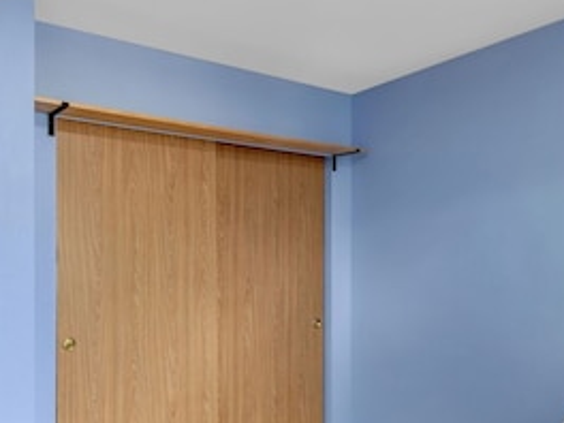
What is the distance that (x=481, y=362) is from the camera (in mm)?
3067

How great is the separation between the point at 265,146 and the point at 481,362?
171cm

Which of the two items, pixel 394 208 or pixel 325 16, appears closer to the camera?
pixel 325 16

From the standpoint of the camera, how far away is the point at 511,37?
3.09 meters

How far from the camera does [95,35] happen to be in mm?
2877

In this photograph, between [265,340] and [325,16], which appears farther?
[265,340]

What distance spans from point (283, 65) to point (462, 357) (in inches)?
75.8

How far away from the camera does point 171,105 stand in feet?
10.2

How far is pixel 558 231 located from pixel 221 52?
193cm

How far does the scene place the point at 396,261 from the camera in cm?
358

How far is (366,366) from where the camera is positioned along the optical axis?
146 inches

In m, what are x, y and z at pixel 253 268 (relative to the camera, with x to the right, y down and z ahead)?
(-0.19, 0.36, 3.47)

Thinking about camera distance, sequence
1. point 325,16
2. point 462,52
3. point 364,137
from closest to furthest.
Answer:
point 325,16
point 462,52
point 364,137

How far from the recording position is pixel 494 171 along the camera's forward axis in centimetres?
312

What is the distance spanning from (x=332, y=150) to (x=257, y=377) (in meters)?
1.47

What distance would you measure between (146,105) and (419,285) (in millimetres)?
1863

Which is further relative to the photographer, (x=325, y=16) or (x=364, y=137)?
(x=364, y=137)

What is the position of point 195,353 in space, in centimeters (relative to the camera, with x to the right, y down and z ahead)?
(-50, 81, 312)

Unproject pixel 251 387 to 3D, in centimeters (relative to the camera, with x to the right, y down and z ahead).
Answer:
(-20, 108, 339)

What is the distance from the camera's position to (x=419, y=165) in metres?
3.50

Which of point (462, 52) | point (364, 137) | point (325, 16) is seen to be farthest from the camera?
point (364, 137)

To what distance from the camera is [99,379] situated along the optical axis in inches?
109

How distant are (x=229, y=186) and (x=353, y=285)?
1116 millimetres
